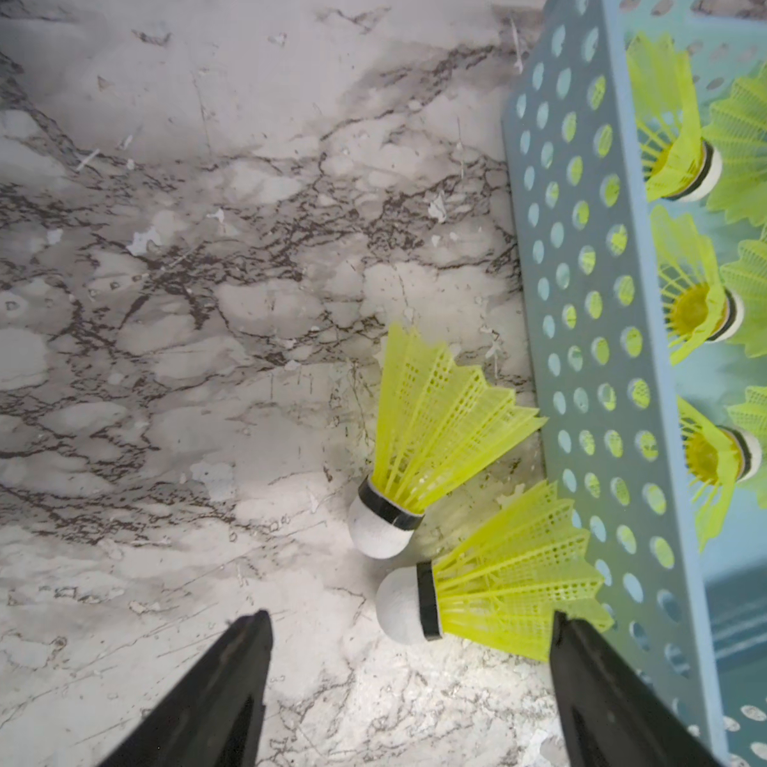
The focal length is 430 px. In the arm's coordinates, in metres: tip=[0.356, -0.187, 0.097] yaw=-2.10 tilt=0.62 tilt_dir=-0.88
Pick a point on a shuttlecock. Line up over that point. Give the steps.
Shuttlecock: pixel (489, 595)
Spot straight below the gripper: (364, 557)
Offset right in the picture ≈ 0.042 m
Offset up in the picture ≈ -0.011 m
Picture right, in the arm's axes = (cos(yaw), sin(yaw)) = (cos(-2.10), sin(-2.10)) = (-0.505, -0.863)
Picture up, in the arm's axes = (-sin(yaw), cos(yaw)) = (0.863, -0.505)
Move = offset right · picture right + offset up · picture up = 0.042 · (-0.505, -0.863) + (-0.011) · (0.863, -0.505) = (-0.031, -0.031) m
Target = tip + move = (0.356, -0.187) + (-0.031, -0.031) = (0.325, -0.218) m
Distance to move = √((-0.031)² + (-0.031)²) = 0.044 m
Lined up already (within 0.02 m)? 0.044 ≥ 0.02, so no
